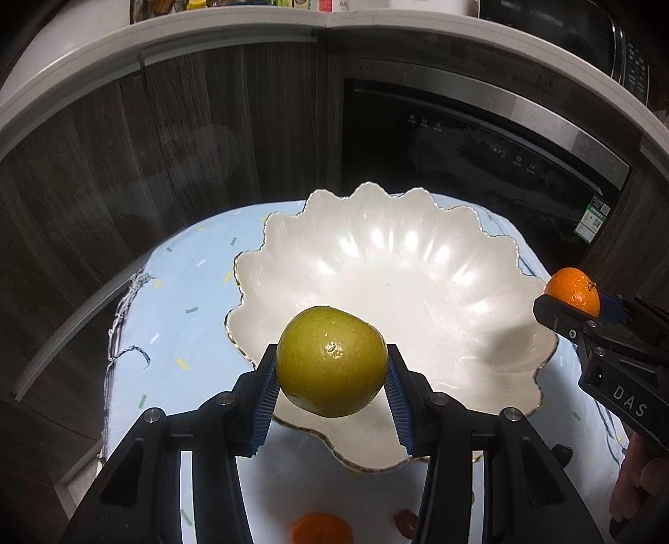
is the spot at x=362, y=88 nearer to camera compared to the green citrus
no
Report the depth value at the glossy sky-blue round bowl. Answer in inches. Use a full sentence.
I don't see any glossy sky-blue round bowl in this image.
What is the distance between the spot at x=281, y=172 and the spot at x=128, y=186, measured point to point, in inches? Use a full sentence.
The Euclidean distance from the spot at x=281, y=172 to the spot at x=128, y=186 measures 13.1 inches.
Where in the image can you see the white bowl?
x=418, y=268
